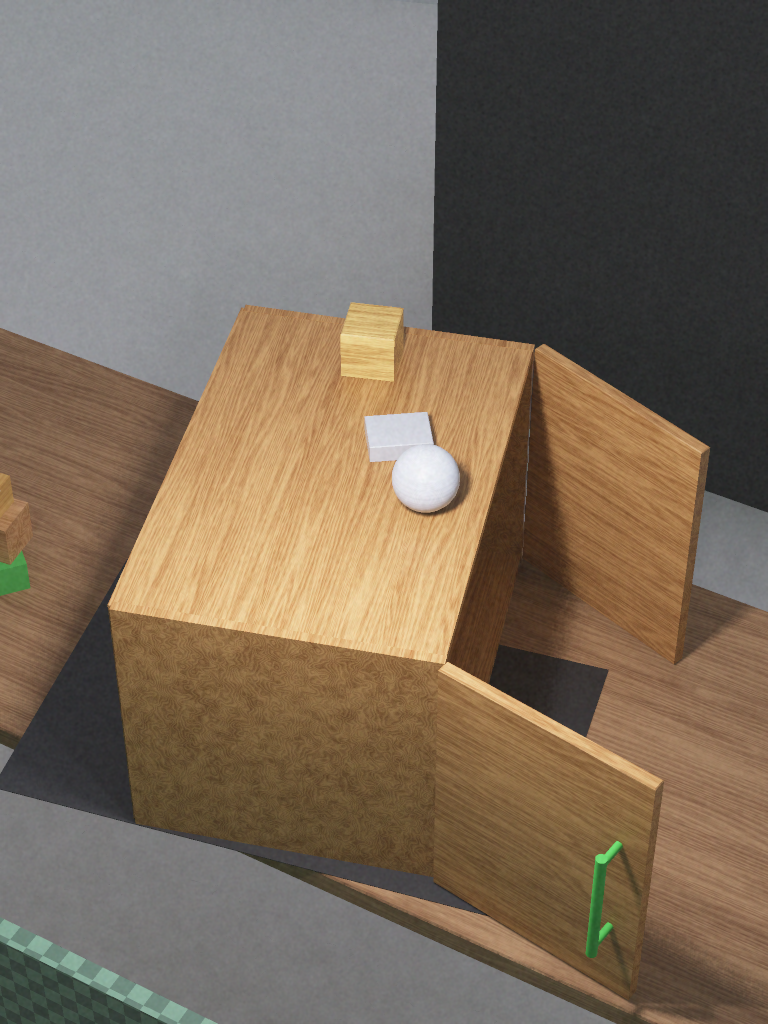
[request] Could you tell me how far apart the ball located at x=425, y=478 and the box located at x=396, y=434 really are? In m, please.
[reply] It's about 0.11m.
[request] Could you tell me how far apart the spot at pixel x=531, y=667 and the cube located at x=372, y=341 really are? In m, please.
[reply] It's about 0.42m.
[request] Could you tell me how far apart the spot at pixel x=318, y=715 and the spot at pixel x=164, y=738 really are? In m, please.
[reply] It's about 0.17m.
[request] Could you tell me how far apart the spot at pixel x=244, y=807 and the spot at pixel x=610, y=931 really are? In m, please.
[reply] It's about 0.40m.
[request] Could you tell me how far apart the spot at pixel x=481, y=328 and the spot at pixel x=491, y=384 really are? In m, please.
[reply] It's about 1.64m.
